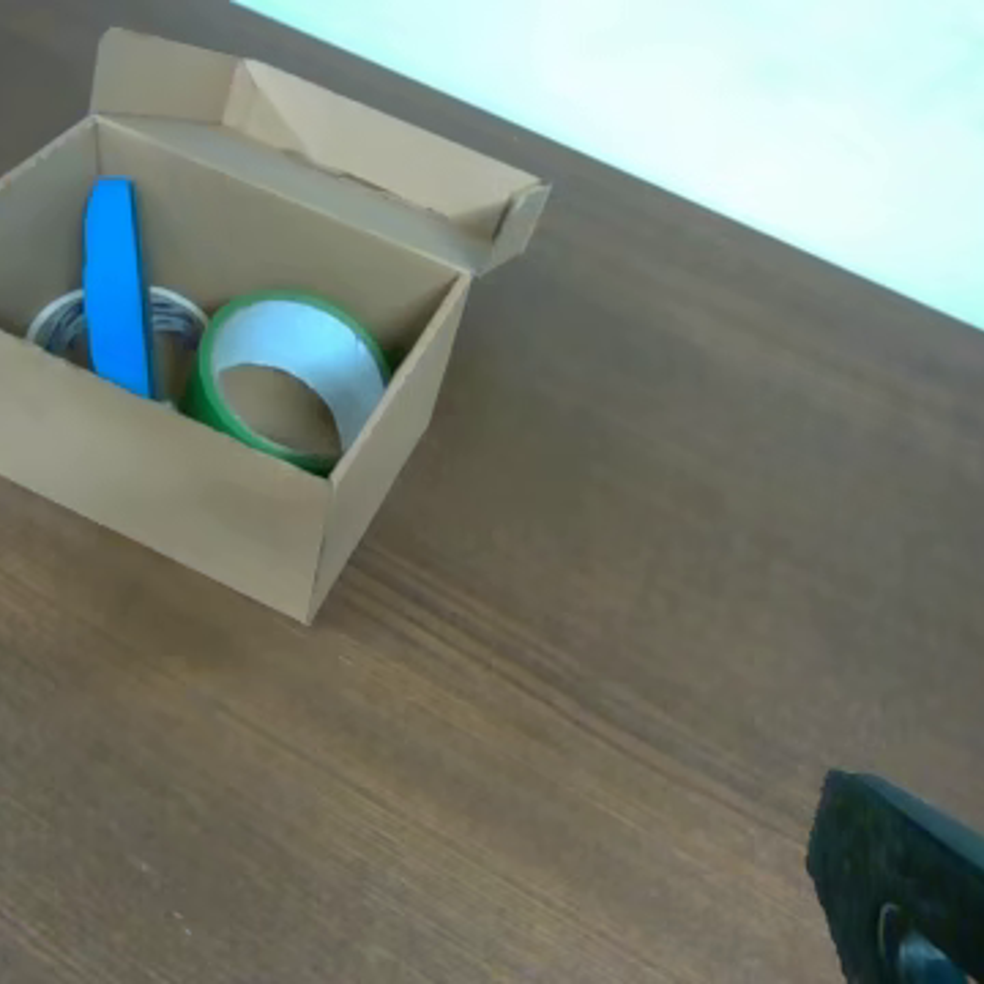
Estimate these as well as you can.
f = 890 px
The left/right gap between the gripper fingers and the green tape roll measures 5.6 cm left.
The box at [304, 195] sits 35.7 cm from the gripper's fingertips.
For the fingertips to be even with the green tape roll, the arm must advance 33.2 cm.
